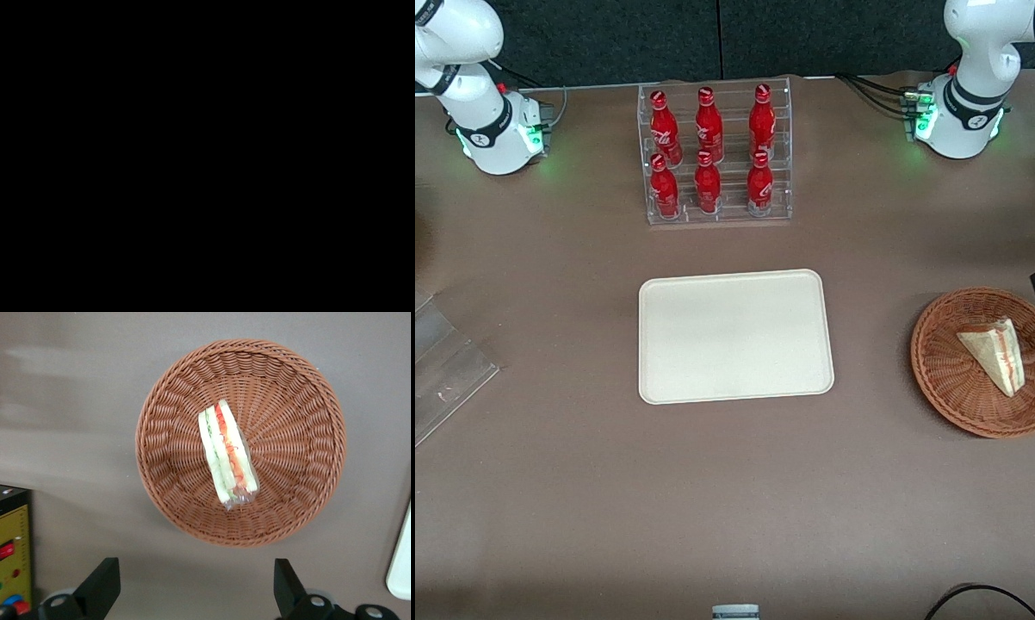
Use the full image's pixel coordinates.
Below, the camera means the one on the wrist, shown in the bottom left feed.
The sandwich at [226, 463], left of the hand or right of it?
right
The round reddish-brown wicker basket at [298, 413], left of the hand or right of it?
right
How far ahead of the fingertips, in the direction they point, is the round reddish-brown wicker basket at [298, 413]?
0.244 m
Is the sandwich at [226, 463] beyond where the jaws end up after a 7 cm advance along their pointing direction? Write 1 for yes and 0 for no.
1
